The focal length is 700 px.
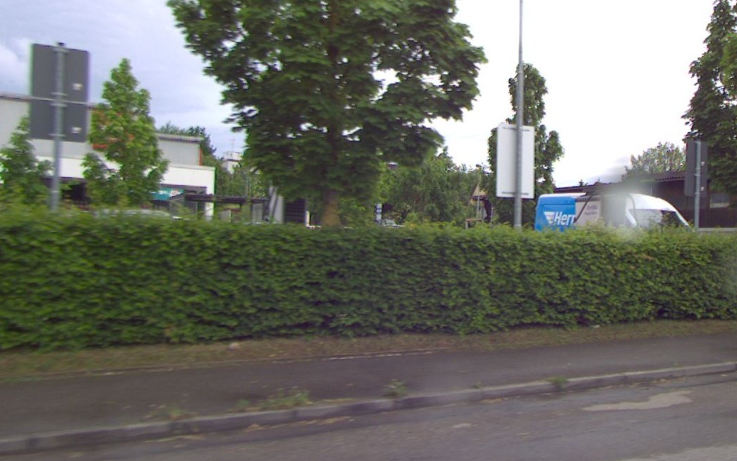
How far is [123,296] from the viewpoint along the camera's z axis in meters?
8.73

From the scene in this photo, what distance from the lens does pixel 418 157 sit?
32.2 ft

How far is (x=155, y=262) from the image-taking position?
8.87 meters

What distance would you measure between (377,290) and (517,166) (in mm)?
3563

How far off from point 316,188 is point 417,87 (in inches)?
85.5

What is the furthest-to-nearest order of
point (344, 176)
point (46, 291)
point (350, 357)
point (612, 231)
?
1. point (612, 231)
2. point (344, 176)
3. point (350, 357)
4. point (46, 291)

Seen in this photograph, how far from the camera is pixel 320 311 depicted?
32.6 ft

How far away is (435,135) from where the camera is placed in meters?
9.27

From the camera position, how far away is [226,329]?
368 inches

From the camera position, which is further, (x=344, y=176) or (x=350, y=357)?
(x=344, y=176)

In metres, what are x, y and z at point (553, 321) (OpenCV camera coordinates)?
(3.03, 1.44, 11.10)

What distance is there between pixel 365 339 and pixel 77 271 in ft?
11.6

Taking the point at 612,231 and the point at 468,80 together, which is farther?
the point at 612,231

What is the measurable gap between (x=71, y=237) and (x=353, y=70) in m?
3.76

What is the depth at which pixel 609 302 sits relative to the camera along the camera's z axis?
37.5 feet

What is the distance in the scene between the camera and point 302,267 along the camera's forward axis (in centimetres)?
952

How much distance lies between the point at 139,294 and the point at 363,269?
2.83 meters

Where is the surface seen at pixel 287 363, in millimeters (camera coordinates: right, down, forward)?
(-938, 1521, 8521)

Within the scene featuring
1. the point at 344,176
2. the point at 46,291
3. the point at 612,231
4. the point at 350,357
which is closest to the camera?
the point at 46,291

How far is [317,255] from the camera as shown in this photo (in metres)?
9.55

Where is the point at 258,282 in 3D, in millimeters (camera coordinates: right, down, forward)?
(-1397, 644, 9328)

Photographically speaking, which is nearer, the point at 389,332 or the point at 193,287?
the point at 193,287

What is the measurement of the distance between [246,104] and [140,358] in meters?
3.53
